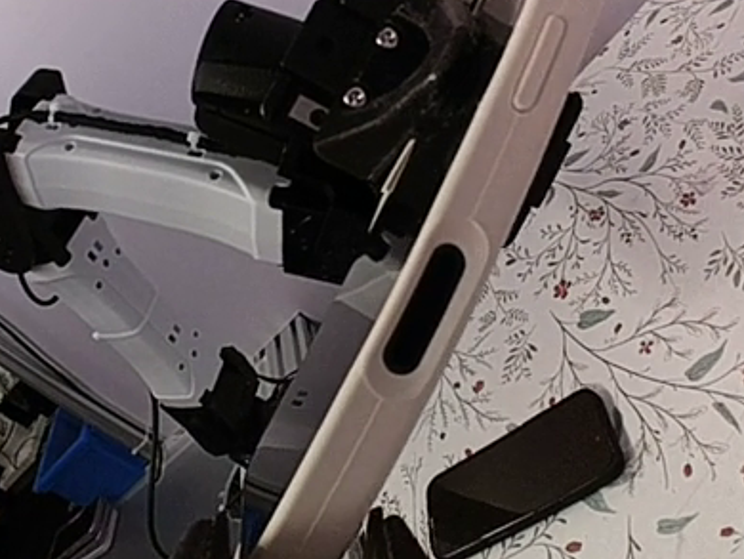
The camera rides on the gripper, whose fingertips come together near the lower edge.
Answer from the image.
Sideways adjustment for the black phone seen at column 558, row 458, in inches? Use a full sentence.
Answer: The side-to-side move that centers the gripper on the black phone seen at column 558, row 458 is 6.9 inches right.
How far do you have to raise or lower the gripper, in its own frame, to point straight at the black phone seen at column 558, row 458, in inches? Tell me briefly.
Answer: It's 8.7 inches down in the gripper's frame.
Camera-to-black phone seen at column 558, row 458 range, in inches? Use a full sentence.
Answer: The black phone seen at column 558, row 458 is at a depth of 15.0 inches.
